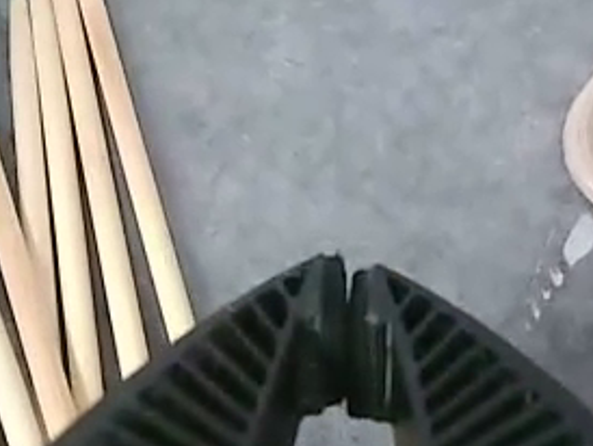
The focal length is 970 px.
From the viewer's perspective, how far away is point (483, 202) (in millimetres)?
208

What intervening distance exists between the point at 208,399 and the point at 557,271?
4.45 inches

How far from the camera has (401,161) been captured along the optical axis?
0.700ft

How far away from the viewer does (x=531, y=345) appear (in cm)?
19.5

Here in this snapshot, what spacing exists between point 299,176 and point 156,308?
0.132 ft

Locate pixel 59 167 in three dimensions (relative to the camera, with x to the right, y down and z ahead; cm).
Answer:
(-5.0, -1.2, 21.9)

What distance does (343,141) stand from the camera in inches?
8.51

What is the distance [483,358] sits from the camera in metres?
0.110

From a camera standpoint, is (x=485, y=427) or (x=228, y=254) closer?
(x=485, y=427)

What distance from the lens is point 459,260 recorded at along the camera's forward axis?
20.3cm

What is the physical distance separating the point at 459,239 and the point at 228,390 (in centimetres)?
10.5

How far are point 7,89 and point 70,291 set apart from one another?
0.053m

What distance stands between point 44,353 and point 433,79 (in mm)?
100

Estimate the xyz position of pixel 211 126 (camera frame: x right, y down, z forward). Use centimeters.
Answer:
(-1.9, -2.2, 22.1)

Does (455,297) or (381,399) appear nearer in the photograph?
(381,399)

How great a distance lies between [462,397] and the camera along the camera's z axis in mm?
105

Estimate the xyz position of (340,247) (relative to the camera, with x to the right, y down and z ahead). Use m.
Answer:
(0.009, 0.005, 0.207)

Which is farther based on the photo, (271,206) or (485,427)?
(271,206)

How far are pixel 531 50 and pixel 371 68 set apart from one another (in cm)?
3.8

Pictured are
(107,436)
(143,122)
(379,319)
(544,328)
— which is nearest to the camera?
(107,436)

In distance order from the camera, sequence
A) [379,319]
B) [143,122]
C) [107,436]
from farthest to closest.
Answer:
[143,122]
[379,319]
[107,436]

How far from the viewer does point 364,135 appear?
8.52 inches

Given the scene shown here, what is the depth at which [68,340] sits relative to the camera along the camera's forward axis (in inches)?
7.99
